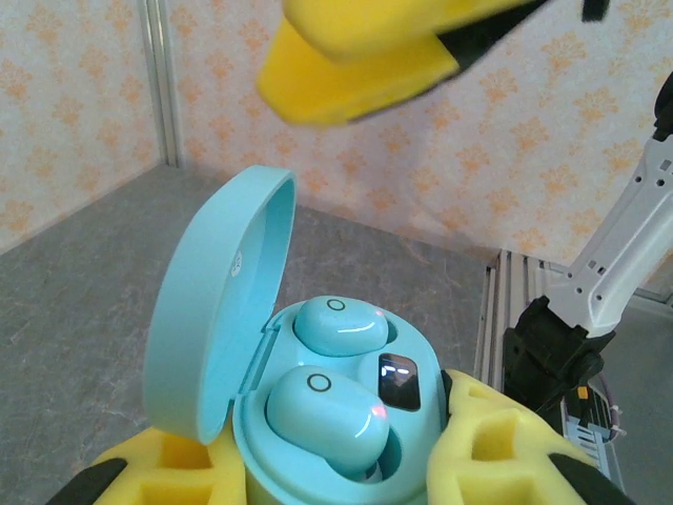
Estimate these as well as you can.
distance camera to pixel [580, 69]	23.2 inches
distance camera to pixel [92, 238]	26.5 inches
distance camera to pixel [67, 391]	18.0 inches
distance camera to pixel [620, 361]	23.6 inches
distance camera to pixel [530, 360]	19.1 inches
